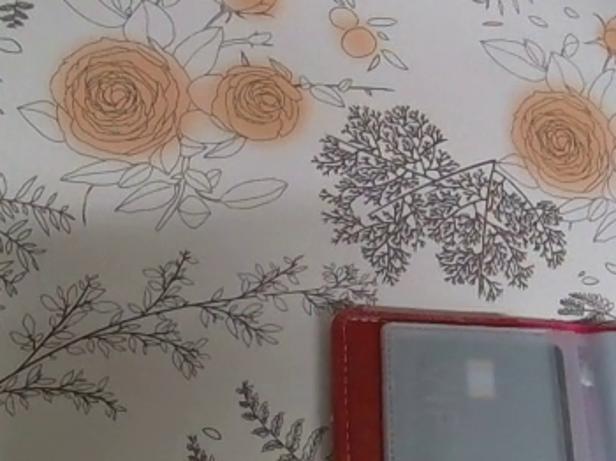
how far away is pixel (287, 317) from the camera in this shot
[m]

I'd estimate 0.194 m.

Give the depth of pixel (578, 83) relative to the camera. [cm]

Its depth is about 24.9 cm.

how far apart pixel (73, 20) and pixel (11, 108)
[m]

My estimate is 0.035 m.

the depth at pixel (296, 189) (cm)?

It's roughly 20.8 cm from the lens.

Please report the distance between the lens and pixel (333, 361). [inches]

7.5 in from the camera.

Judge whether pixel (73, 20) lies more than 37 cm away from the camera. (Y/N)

N

